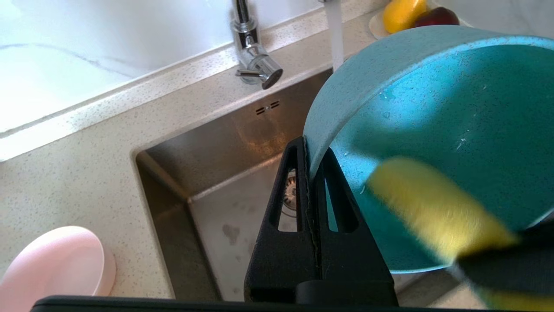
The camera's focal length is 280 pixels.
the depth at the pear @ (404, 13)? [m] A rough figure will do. Around 0.47 meters
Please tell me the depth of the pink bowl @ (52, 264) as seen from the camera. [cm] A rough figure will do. Around 36 centimeters
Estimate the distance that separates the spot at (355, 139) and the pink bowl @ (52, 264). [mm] Around 418 millimeters
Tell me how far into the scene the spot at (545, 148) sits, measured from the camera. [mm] Around 144 millimeters
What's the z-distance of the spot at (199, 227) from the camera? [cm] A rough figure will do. Around 62 centimeters
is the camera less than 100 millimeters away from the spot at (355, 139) No
